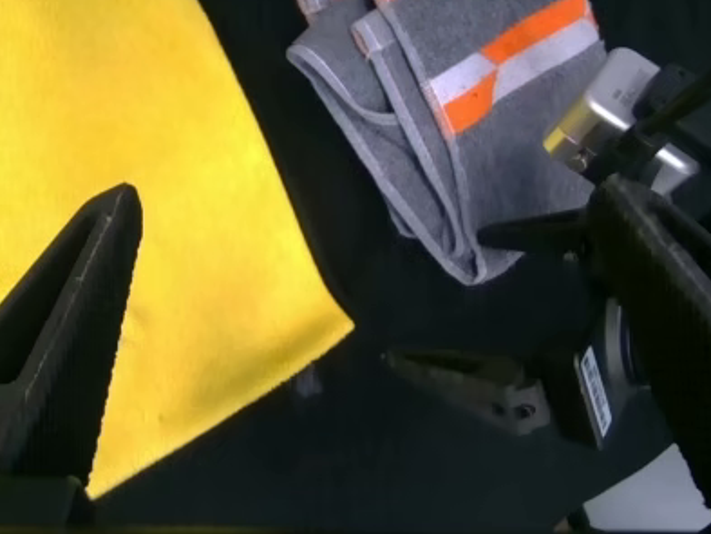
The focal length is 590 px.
depth from camera for the point at column 118, row 424
Answer:
249mm
Let me know whether the point at column 380, row 524 is farther from the camera than 230mm.
Answer:
yes
Tell me if the point at column 254, row 438 is beyond 130mm from the camera.
Answer:
yes
How far away does the point at column 190, row 279 sit from the point where this was shot?
Answer:
271mm
How far back from the lens is the point at column 558, row 89?
Answer:
349mm
